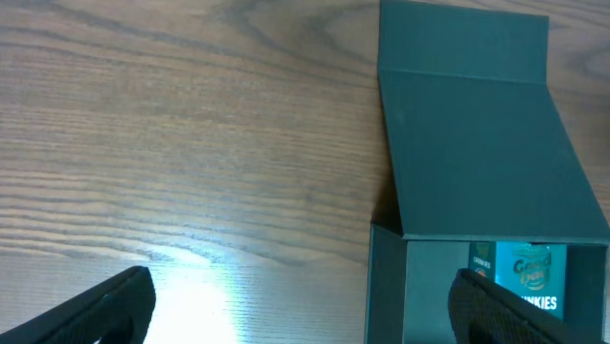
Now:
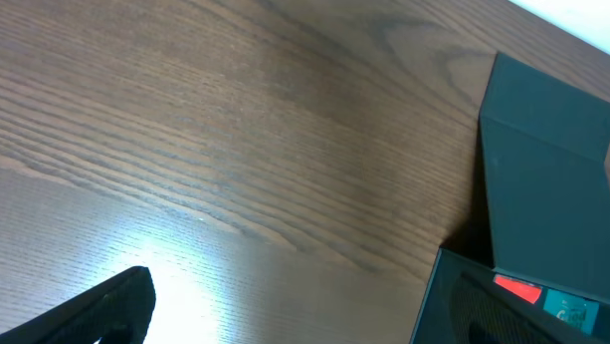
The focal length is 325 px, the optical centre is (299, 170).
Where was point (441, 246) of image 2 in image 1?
[372, 222]
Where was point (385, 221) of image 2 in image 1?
[300, 210]
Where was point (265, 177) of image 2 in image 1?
[158, 198]
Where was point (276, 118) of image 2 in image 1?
[153, 135]
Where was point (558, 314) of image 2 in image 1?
[516, 267]
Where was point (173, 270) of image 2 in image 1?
hidden
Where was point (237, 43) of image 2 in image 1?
[93, 73]
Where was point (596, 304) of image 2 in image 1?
[561, 245]
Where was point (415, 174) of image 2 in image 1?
[320, 153]
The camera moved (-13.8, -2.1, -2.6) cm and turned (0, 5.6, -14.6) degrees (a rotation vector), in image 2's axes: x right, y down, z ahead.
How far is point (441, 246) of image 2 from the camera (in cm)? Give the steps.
In image 1: (372, 222)
Lens distortion: small
With the camera's turn undone = (372, 222) rotated by (0, -5.6, 14.6) degrees = (324, 234)
Parallax in x = 324 − 441 = -117 px
Pixels from centre = 324 − 299 = 25 px
Depth = (focal length × move right − pixels from centre × move ahead) ÷ parallax = (325 × (-13.8) − 25 × (-2.6)) ÷ (-117) = (-4485 − (-65)) ÷ (-117) = -4420 ÷ (-117) = 37.8 cm
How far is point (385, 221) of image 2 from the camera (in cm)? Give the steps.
In image 1: (300, 210)
Lens distortion: small
With the camera's turn undone = (300, 210) rotated by (0, -5.6, 14.6) degrees = (258, 205)
Parallax in x = 258 − 385 = -127 px
Pixels from centre = 258 − 299 = -41 px
Depth = (focal length × move right − pixels from centre × move ahead) ÷ parallax = (325 × (-13.8) − (-41) × (-2.6)) ÷ (-127) = (-4485 − 106.6) ÷ (-127) = -4591.6 ÷ (-127) = 36.2 cm
